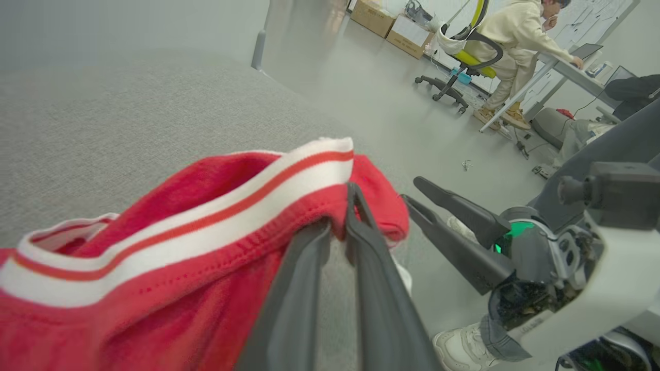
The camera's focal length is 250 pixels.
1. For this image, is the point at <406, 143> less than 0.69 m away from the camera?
No
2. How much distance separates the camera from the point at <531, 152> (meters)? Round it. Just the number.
2.3
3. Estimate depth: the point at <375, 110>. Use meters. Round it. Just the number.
1.8
